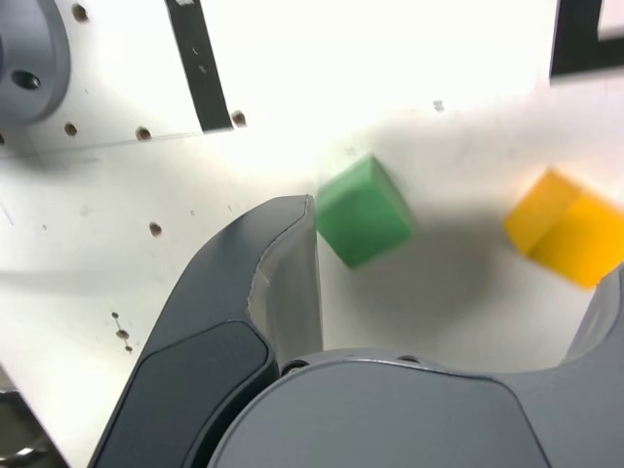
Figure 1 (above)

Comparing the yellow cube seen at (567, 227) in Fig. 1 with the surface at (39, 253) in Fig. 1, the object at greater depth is the surface at (39, 253) in Fig. 1.
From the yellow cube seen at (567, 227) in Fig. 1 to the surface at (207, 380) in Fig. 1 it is 0.183 meters.
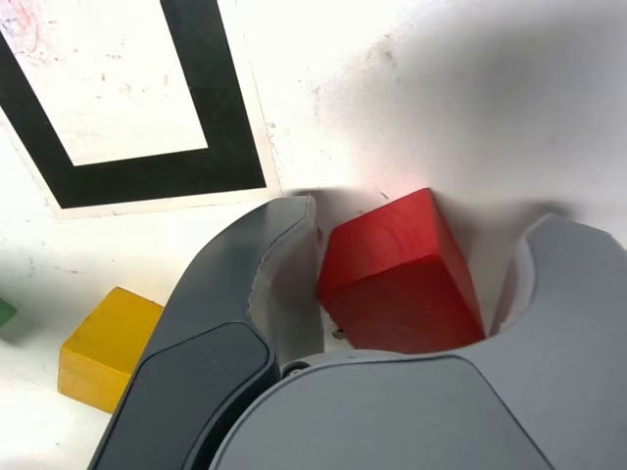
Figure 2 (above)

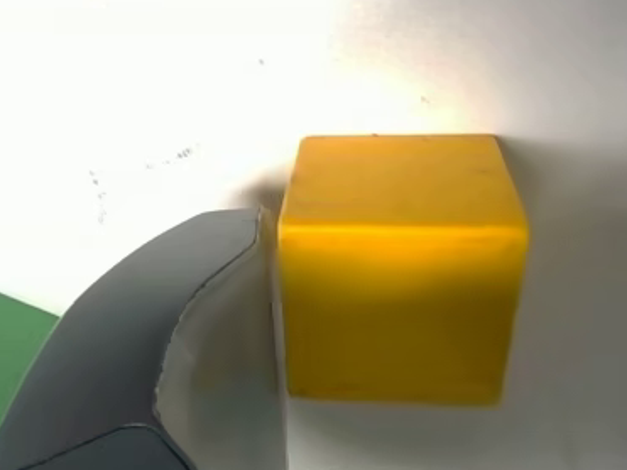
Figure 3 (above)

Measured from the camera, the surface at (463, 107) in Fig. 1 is 0.199 meters away.
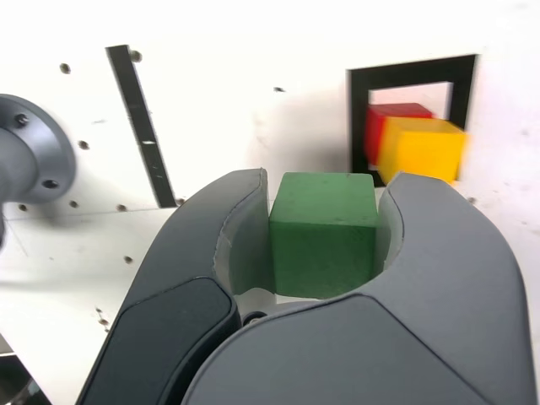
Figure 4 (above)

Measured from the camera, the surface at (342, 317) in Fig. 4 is 0.059 meters away.
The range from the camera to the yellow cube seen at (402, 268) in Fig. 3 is 0.108 meters.
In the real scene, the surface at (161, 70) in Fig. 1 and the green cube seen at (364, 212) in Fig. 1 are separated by 0.142 meters, point to point.
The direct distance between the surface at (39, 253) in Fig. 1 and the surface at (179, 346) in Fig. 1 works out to 0.295 meters.
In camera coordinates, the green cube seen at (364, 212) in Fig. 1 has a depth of 0.192 meters.
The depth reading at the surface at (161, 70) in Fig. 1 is 0.217 meters.
